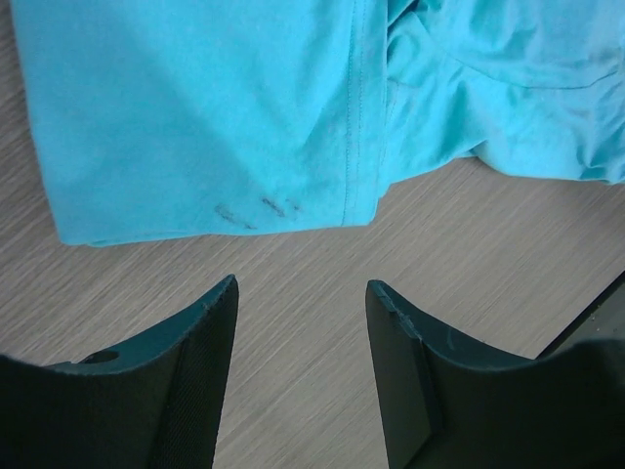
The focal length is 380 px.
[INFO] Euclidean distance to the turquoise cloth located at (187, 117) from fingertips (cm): 10
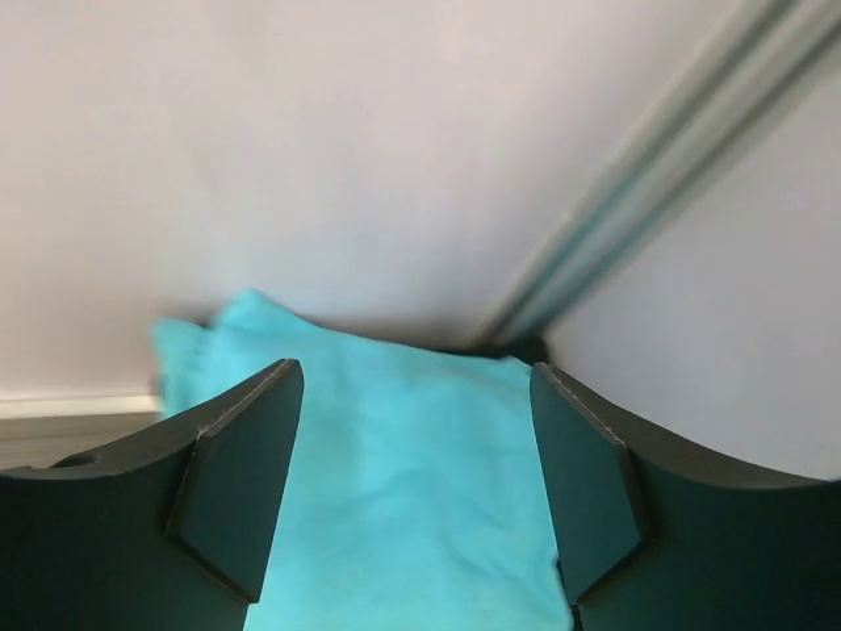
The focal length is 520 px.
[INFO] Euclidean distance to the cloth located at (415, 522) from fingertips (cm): 18
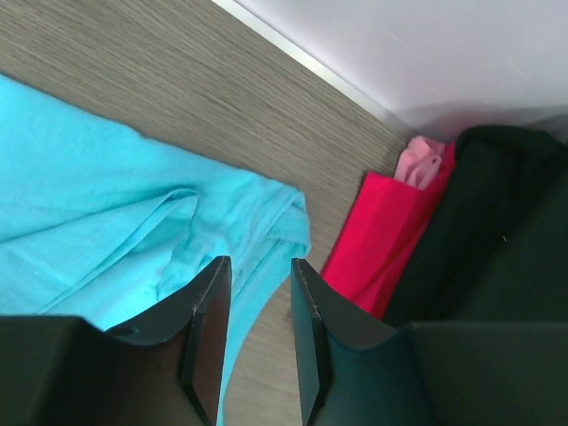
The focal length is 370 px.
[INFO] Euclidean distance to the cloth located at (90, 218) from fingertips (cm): 14
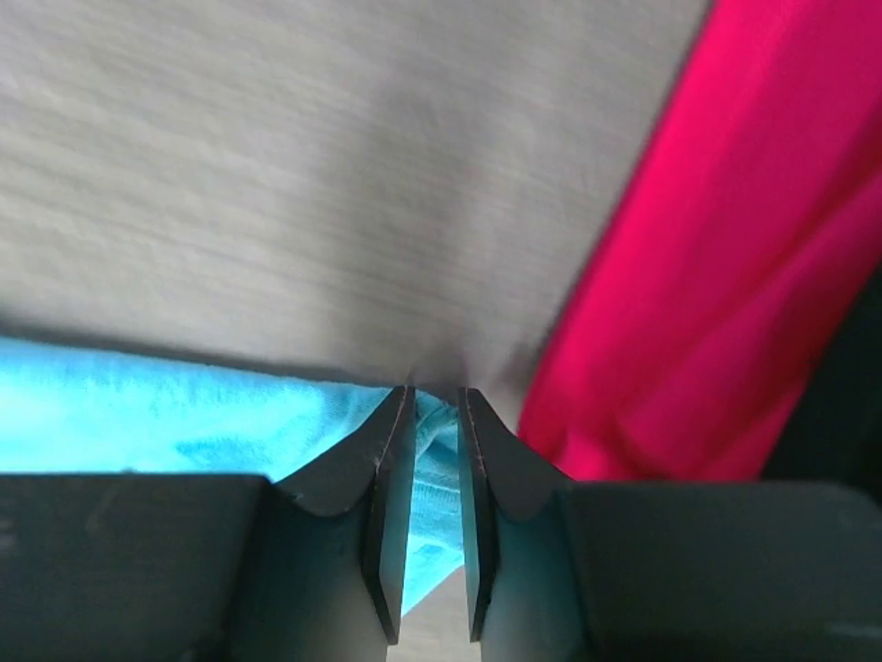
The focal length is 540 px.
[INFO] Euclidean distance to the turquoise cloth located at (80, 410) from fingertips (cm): 9
